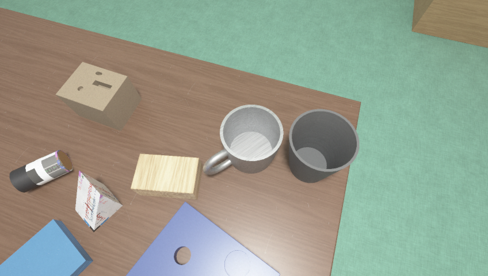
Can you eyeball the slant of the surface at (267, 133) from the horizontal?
83 degrees
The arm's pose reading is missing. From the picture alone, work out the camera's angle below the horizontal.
64 degrees
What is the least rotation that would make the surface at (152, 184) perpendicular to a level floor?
90 degrees
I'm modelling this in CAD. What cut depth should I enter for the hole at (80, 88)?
4 mm
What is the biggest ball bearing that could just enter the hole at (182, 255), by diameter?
20 mm
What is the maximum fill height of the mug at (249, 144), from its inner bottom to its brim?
60 mm
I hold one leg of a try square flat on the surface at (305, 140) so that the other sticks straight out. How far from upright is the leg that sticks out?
82 degrees
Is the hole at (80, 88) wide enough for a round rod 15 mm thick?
No
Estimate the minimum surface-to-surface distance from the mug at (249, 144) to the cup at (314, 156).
8 mm
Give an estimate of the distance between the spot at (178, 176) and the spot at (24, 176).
199 mm
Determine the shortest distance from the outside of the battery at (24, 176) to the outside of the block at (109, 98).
61 mm
